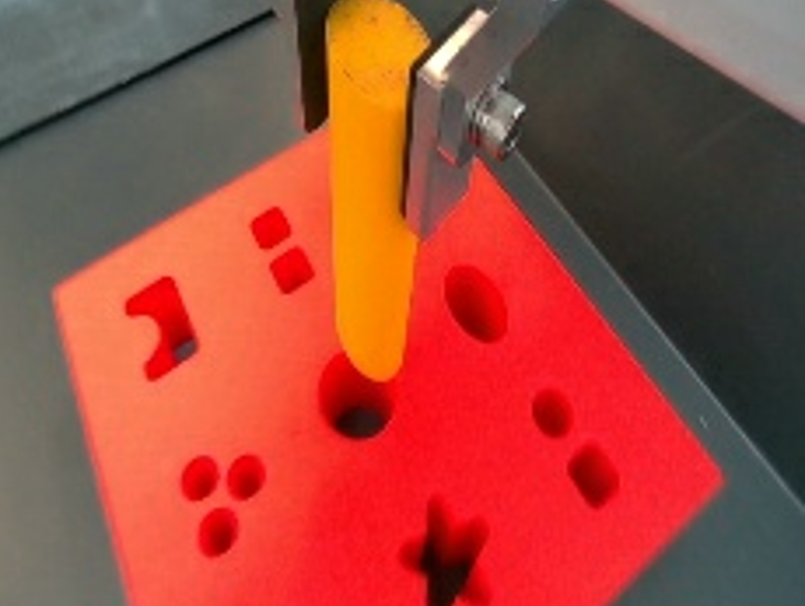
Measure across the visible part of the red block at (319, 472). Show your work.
Real size ≈ 22.7 cm
Endpoints: (128, 584), (594, 312)
Size in the image = √((594 - 128)² + (584 - 312)²) = 540 px
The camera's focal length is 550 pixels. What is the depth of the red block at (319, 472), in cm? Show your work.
Distance = focal length · real size / size in the image = 550 · 22.7 / 540 = 23.1 cm
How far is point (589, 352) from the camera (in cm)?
25.6
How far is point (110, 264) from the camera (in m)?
0.288
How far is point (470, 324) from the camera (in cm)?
29.8
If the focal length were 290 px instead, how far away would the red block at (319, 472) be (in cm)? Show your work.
Distance = focal length · real size / size in the image = 290 · 22.7 / 540 = 12.2 cm
